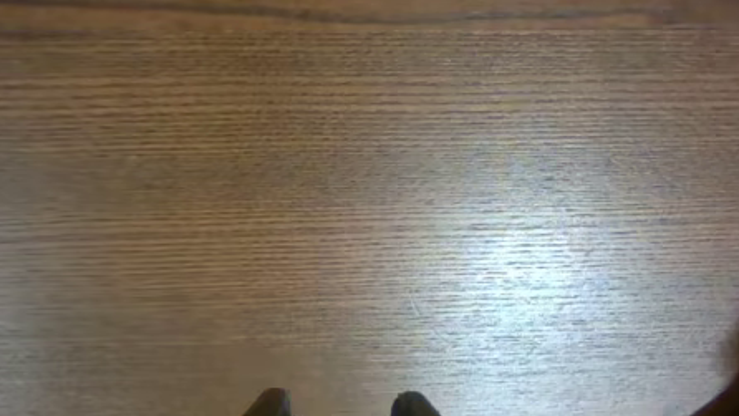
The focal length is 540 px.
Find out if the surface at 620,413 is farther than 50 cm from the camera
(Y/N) N
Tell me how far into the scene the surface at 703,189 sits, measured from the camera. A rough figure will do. around 21 cm
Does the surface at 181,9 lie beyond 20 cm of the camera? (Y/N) N
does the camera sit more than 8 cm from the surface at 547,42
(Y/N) Y
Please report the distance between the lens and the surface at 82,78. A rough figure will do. around 16 cm
